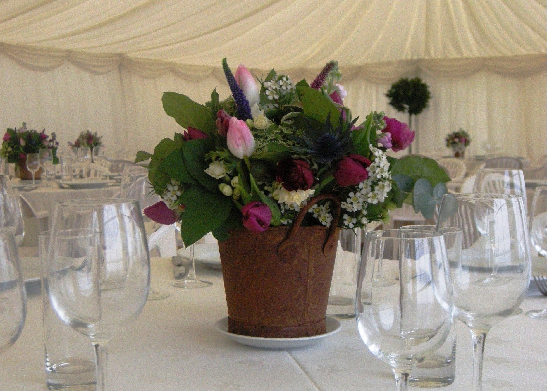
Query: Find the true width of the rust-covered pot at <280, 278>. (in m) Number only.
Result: 0.172
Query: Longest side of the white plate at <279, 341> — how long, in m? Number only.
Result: 0.171
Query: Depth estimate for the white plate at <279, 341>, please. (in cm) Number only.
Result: 125.3
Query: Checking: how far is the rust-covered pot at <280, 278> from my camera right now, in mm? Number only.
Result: 1260
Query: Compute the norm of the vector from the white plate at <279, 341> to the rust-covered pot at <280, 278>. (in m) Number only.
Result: 0.088
